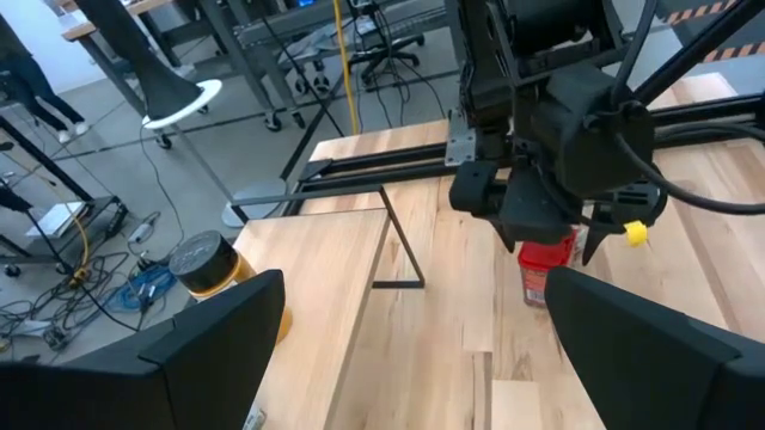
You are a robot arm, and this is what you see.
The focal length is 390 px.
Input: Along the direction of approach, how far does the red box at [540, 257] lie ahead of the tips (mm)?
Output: 261
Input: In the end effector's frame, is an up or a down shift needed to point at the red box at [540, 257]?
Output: down
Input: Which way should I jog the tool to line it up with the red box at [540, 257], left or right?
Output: right
